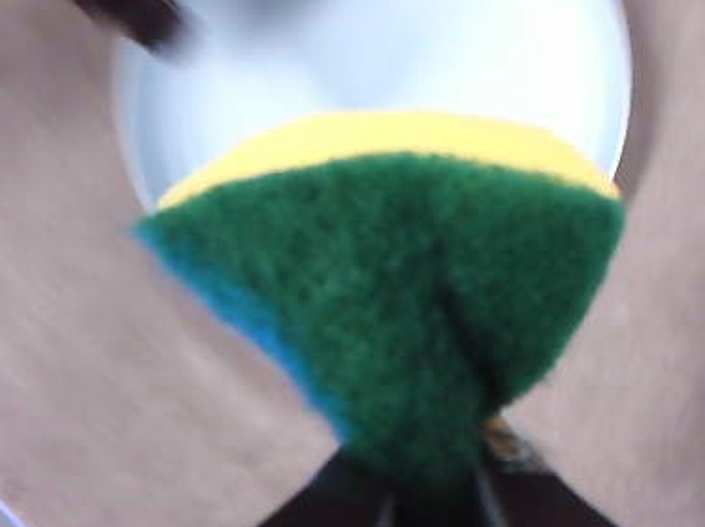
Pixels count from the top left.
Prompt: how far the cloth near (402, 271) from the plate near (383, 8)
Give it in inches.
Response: 12.0

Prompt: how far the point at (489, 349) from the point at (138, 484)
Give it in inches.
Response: 11.2

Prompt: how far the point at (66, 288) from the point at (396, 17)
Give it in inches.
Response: 7.3

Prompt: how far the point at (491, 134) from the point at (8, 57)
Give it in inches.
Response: 14.5

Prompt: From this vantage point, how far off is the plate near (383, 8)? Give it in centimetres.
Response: 37.7

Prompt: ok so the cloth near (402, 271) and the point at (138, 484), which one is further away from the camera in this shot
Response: point at (138, 484)

